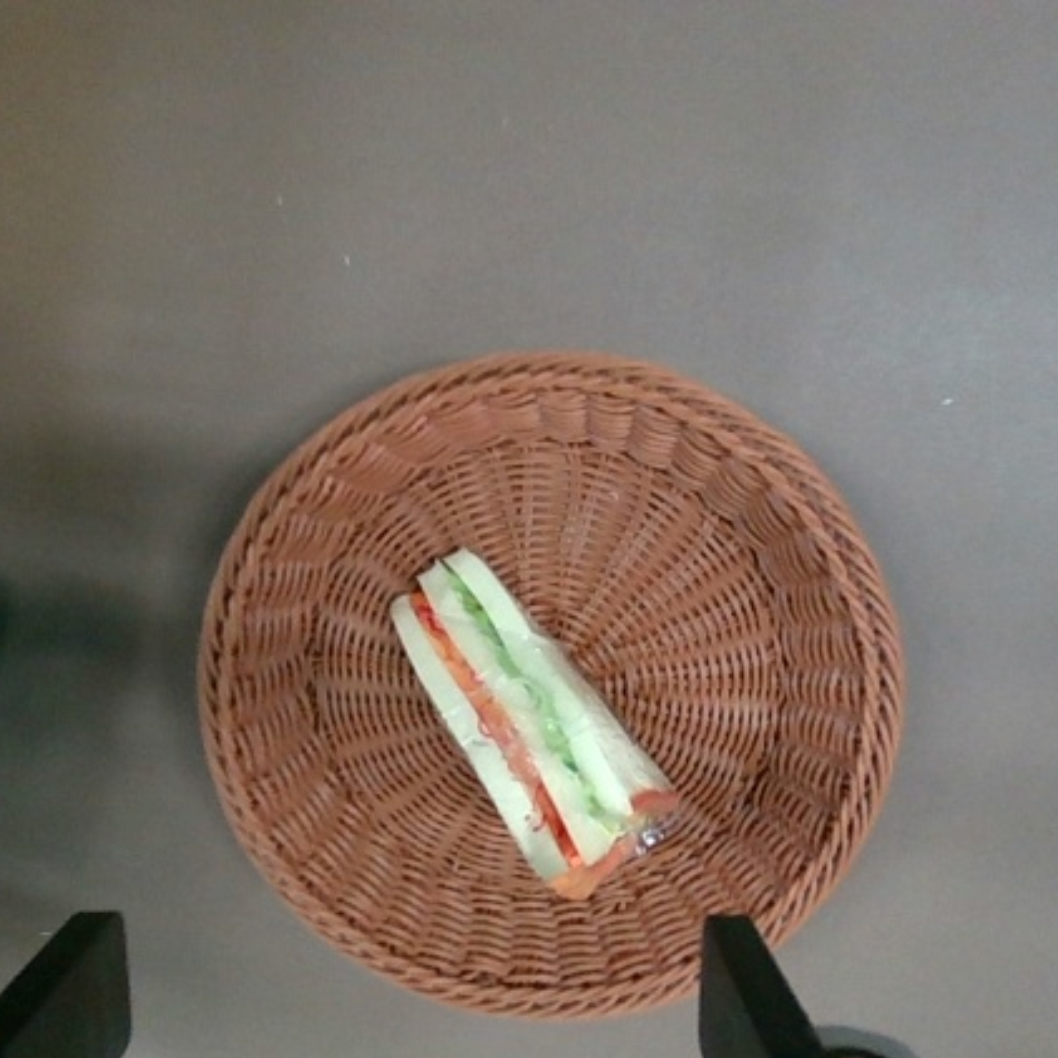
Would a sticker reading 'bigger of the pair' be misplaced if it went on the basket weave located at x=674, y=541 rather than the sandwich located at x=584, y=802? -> no
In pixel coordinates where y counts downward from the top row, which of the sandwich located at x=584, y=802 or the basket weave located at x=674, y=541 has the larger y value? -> the sandwich
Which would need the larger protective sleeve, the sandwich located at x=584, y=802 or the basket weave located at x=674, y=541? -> the basket weave
